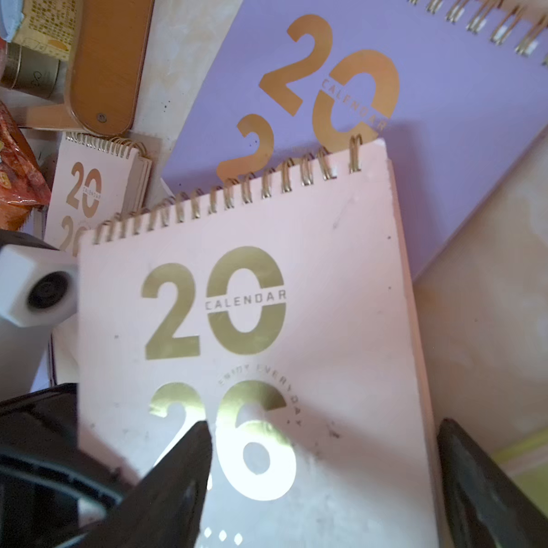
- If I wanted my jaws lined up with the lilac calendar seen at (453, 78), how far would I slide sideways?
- 4.2 cm to the right
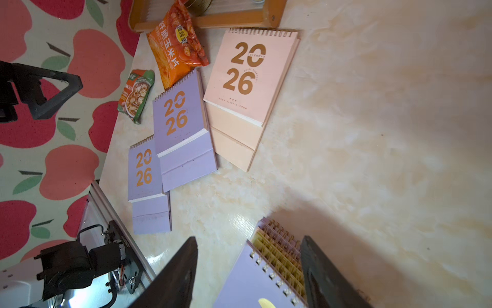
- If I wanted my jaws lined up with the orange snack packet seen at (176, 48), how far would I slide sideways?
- 14.9 cm to the left
